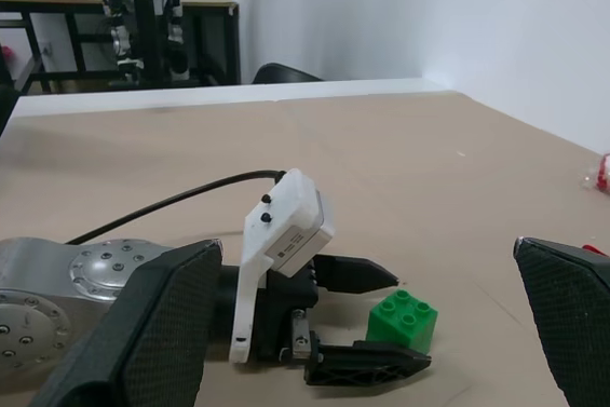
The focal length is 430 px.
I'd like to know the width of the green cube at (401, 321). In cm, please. 4.0
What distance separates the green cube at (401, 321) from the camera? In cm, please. 24.5
